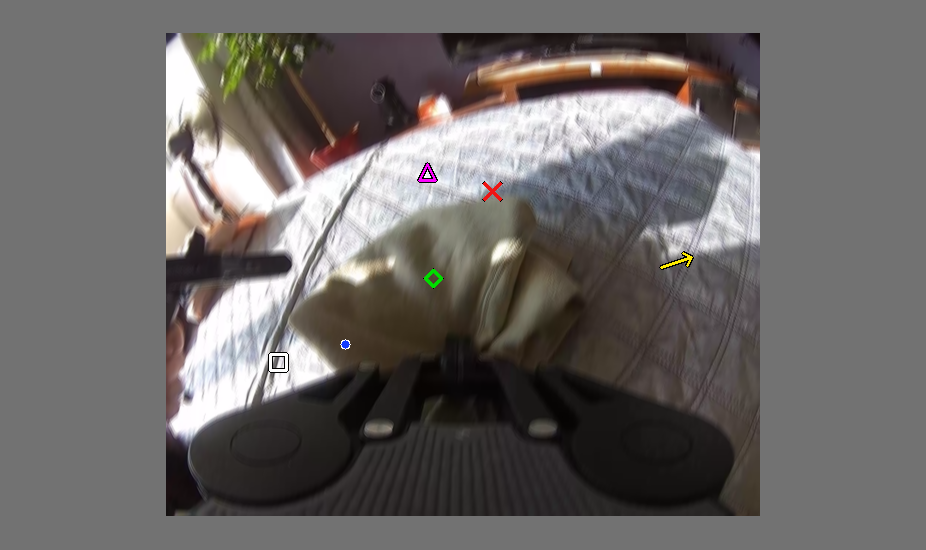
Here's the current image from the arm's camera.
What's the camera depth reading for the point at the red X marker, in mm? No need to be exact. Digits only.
286
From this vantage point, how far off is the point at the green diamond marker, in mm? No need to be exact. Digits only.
160
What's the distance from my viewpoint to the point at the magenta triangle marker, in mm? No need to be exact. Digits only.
367
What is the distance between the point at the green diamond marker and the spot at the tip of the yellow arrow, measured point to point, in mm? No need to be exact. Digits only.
191
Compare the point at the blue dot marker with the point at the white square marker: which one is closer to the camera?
point at the blue dot marker
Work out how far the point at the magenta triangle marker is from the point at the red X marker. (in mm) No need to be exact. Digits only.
128
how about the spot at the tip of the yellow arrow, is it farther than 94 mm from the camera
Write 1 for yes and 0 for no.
1
